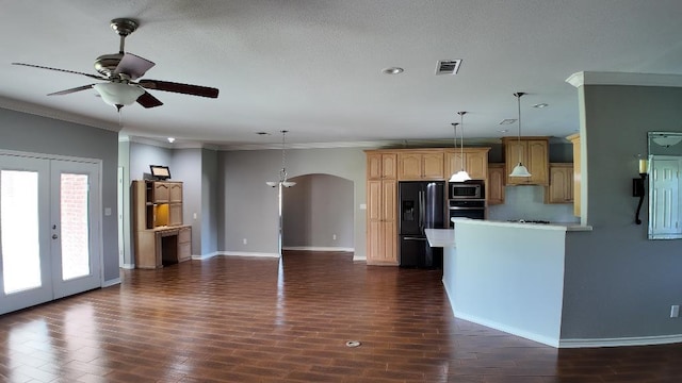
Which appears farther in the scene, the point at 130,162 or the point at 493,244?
the point at 130,162

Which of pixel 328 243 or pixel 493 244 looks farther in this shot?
pixel 328 243

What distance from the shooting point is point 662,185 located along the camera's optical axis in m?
3.45

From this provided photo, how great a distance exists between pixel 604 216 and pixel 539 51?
1697 mm

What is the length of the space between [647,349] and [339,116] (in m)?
4.16

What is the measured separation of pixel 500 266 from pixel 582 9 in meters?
2.50

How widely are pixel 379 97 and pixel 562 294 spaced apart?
8.68 ft

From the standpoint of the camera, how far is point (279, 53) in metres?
2.88

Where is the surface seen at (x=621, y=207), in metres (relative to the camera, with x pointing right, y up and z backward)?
(2.58, -0.15, -3.45)

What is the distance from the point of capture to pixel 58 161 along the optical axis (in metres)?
5.02

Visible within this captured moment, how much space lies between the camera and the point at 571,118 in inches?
214

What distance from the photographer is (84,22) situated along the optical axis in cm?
233

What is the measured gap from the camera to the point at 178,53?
286 centimetres

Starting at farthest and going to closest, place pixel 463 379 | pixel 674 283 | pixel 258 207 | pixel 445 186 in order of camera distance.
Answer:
pixel 258 207 > pixel 445 186 > pixel 674 283 > pixel 463 379

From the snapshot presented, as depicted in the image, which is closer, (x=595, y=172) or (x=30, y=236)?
(x=595, y=172)

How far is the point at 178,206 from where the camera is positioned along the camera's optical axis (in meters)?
7.98

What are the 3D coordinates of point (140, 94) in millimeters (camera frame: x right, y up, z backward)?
(-1293, 628, -2412)

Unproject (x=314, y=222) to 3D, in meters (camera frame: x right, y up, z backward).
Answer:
(-0.67, -0.81, -9.61)

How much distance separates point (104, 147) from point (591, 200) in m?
6.42

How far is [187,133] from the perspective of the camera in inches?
267

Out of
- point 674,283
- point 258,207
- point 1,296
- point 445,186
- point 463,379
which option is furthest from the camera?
point 258,207

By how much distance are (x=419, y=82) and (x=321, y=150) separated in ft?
15.9

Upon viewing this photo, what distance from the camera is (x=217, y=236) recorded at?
8820mm
